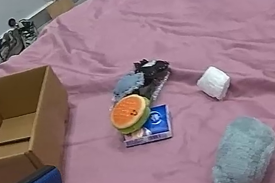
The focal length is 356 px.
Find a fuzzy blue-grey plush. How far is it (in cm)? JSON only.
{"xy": [244, 154], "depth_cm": 39.7}
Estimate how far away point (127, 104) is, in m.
0.505
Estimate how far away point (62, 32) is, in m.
0.787
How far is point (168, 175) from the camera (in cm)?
46.4
